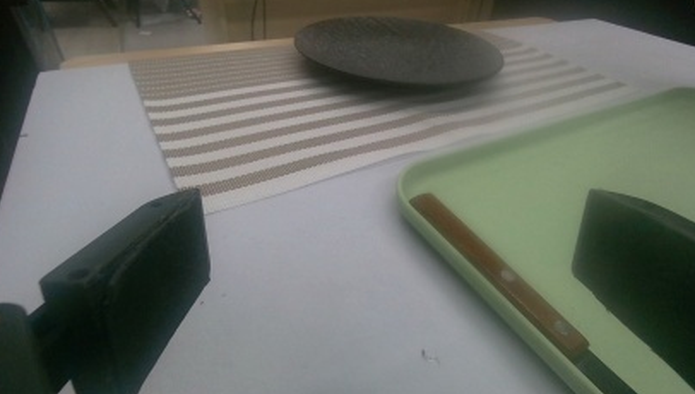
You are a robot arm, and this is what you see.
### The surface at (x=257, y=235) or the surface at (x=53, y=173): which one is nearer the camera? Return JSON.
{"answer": "surface at (x=257, y=235)"}

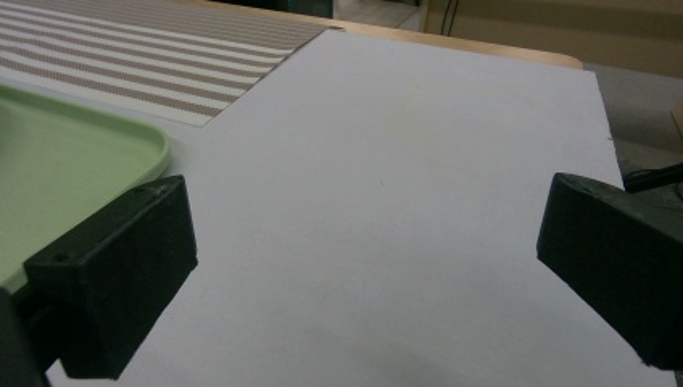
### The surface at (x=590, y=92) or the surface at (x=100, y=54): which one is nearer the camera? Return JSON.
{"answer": "surface at (x=590, y=92)"}

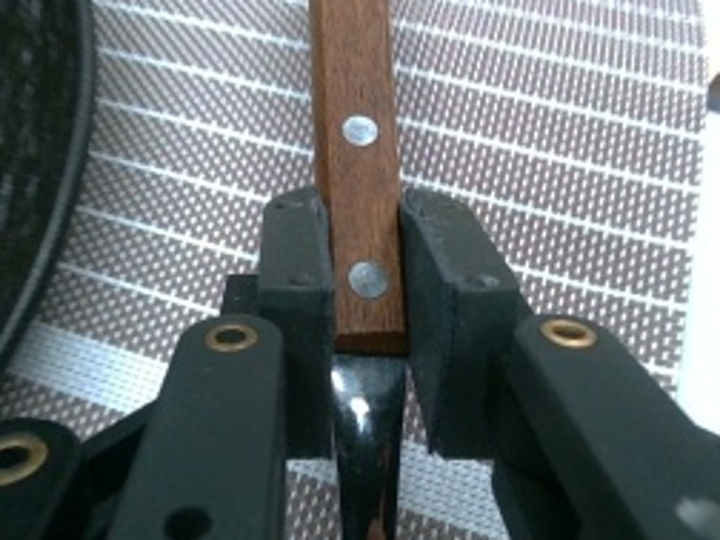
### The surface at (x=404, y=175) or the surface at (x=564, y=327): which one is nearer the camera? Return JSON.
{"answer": "surface at (x=564, y=327)"}

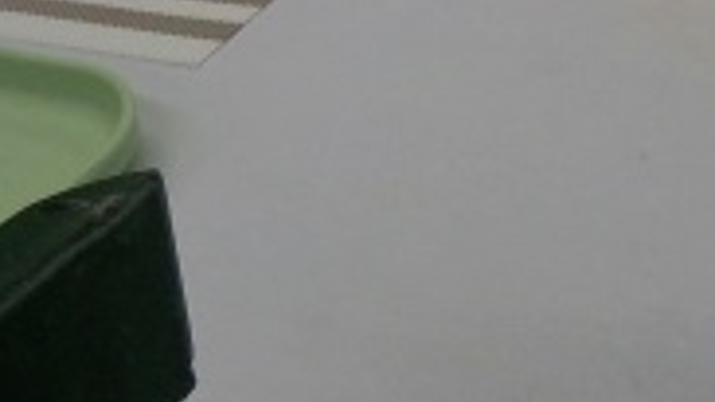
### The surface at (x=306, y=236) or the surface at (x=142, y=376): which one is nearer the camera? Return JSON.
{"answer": "surface at (x=142, y=376)"}

